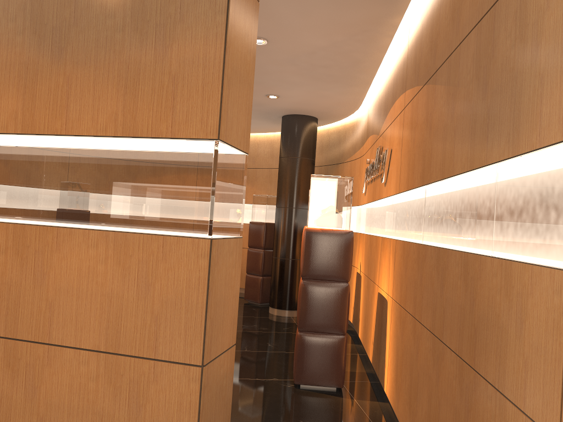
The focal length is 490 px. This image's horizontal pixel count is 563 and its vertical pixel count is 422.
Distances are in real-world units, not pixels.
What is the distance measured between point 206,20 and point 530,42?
1.27 m

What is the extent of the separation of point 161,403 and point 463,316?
1.45 m

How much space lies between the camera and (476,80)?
94.9 inches

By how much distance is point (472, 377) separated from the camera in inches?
86.6

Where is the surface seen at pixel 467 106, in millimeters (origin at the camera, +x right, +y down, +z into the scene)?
(962, -539, 2521)

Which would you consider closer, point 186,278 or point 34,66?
point 186,278

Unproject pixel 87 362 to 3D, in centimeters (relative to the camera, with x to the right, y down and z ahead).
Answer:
(-83, 65, 208)

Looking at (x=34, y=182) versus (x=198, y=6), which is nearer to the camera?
(x=198, y=6)

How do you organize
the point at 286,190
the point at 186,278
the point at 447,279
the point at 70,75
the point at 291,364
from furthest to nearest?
the point at 286,190
the point at 291,364
the point at 447,279
the point at 70,75
the point at 186,278

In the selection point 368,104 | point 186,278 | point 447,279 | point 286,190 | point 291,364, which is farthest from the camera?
point 286,190

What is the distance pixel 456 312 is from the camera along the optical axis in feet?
8.13

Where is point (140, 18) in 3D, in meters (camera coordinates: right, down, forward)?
(-0.60, -0.82, 2.08)

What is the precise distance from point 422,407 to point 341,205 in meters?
2.04

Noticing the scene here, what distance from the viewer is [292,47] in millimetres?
4954

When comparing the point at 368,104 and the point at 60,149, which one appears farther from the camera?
the point at 368,104

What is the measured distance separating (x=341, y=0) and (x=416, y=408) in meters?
3.05

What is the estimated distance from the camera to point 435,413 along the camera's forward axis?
2.73m

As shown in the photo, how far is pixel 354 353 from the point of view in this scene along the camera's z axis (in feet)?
19.4

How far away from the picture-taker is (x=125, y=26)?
2.10m

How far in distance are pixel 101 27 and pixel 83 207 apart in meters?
0.79

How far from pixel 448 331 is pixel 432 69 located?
178 centimetres

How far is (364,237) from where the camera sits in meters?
6.51

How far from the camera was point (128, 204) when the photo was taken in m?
2.07
